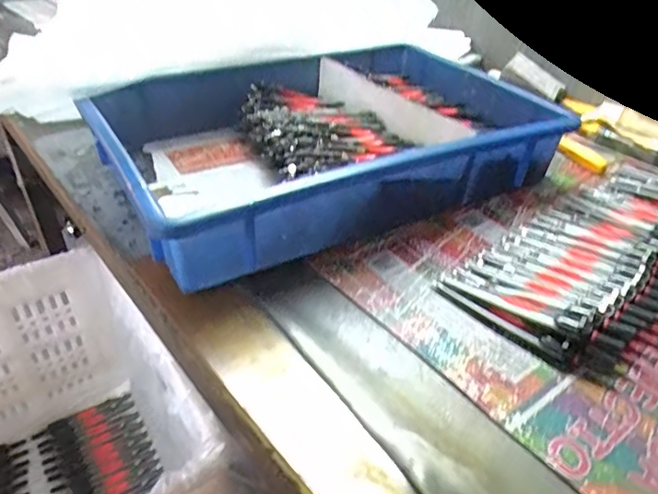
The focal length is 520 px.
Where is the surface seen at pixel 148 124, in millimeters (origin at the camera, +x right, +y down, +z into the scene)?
(-182, -123, 520)

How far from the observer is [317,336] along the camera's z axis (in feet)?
1.16

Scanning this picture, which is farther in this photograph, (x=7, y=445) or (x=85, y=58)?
(x=85, y=58)

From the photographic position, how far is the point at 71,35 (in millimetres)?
741

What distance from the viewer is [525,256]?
16.45 inches

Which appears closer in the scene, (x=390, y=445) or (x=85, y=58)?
(x=390, y=445)

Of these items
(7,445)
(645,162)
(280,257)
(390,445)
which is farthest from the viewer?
(7,445)

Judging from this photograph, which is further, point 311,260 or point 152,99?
point 152,99

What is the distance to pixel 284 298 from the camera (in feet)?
1.25

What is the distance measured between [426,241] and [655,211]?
0.22 m

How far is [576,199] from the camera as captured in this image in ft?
1.67

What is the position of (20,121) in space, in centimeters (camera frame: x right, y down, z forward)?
(-35.2, -14.4, 58.9)

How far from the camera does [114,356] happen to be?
702 mm

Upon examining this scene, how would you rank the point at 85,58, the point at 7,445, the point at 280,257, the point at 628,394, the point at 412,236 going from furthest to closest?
the point at 85,58 > the point at 7,445 > the point at 412,236 > the point at 280,257 > the point at 628,394

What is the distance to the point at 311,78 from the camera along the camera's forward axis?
0.61 meters

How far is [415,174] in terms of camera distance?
43.6 cm

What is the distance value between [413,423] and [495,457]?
0.05 metres

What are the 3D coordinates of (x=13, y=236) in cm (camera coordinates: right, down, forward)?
(-85.3, -2.9, 139.3)

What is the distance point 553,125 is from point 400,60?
260 millimetres

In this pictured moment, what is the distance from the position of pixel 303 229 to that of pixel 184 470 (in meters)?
0.21

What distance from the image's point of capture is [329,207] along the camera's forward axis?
403 millimetres

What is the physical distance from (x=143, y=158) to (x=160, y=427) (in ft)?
0.89

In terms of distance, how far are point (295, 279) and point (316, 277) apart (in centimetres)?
1.7
